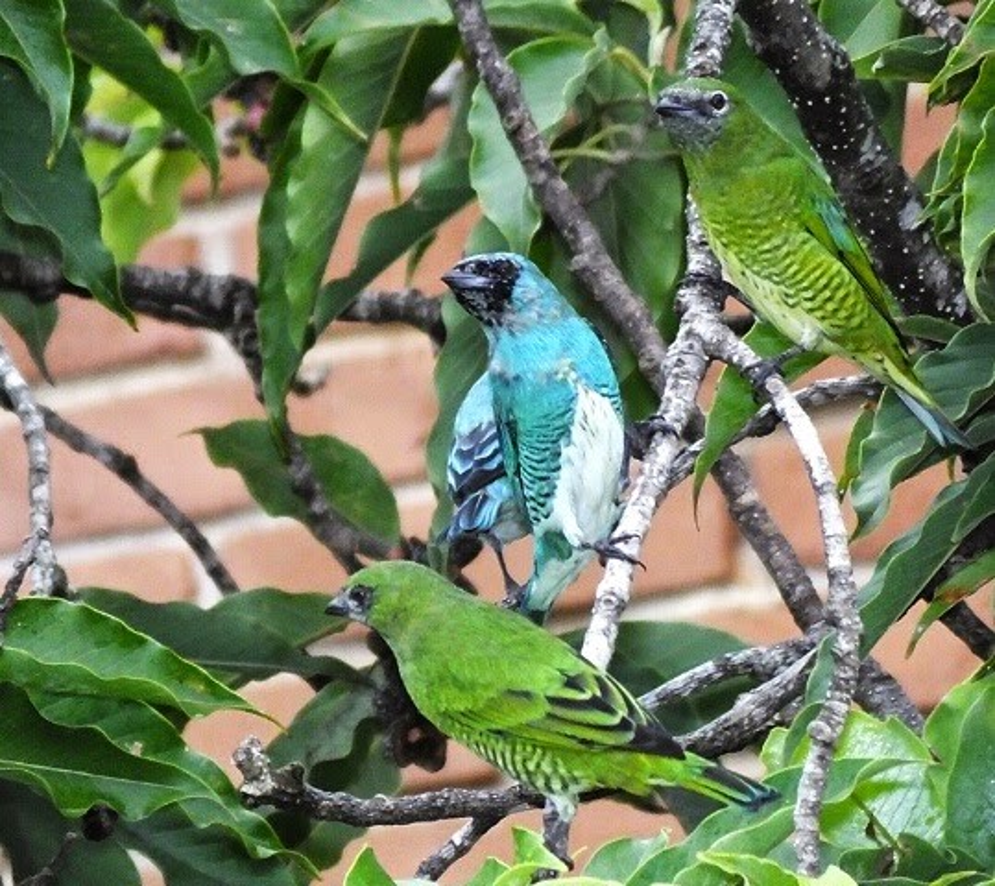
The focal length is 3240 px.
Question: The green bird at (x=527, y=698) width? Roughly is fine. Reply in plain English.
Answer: The width across the green bird at (x=527, y=698) works out to 4 cm.

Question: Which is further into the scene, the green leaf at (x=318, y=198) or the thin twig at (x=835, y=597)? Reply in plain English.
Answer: Between the green leaf at (x=318, y=198) and the thin twig at (x=835, y=597), the one lying at greater depth is the green leaf.

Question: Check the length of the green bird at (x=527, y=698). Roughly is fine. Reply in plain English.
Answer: Lengthwise, the green bird at (x=527, y=698) comes in at around 14 cm.

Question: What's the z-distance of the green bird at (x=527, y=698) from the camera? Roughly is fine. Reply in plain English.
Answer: The distance between the lens and the green bird at (x=527, y=698) is 100 cm.

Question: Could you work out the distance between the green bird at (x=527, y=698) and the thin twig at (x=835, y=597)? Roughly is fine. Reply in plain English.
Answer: From the green bird at (x=527, y=698) to the thin twig at (x=835, y=597) it is 18 cm.

